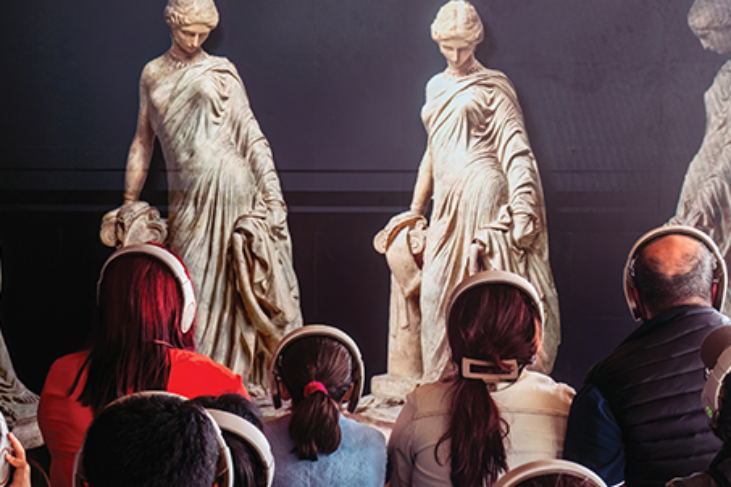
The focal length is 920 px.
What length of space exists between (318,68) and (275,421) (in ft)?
15.3

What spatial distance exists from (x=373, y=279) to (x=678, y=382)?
170 inches

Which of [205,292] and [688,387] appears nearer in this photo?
[688,387]

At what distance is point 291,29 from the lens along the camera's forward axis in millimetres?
6902

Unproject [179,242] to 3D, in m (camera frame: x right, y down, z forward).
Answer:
(-1.33, -0.01, 6.53)

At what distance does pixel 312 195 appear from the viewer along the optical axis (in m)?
6.82

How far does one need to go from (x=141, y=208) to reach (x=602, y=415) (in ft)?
15.0

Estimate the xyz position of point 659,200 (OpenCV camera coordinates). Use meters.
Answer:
(2.21, -0.32, 7.10)

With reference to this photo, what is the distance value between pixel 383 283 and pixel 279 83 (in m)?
1.67

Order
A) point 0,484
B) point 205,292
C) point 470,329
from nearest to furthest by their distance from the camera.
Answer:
point 0,484, point 470,329, point 205,292

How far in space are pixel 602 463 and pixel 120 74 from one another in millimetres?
5122

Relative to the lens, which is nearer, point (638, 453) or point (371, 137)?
point (638, 453)

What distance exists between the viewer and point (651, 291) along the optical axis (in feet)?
9.45

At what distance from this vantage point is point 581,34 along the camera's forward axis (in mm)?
7092

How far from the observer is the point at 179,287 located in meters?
2.67

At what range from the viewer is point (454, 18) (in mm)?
6860

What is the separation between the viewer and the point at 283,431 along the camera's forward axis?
257 cm

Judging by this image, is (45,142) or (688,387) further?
(45,142)

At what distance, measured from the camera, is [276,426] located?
2.61m

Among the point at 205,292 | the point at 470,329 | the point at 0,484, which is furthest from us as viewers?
the point at 205,292

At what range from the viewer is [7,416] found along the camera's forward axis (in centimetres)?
619

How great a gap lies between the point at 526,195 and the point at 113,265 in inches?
176

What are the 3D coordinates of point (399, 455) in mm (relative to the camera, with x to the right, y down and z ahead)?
(99, 621, 2683)
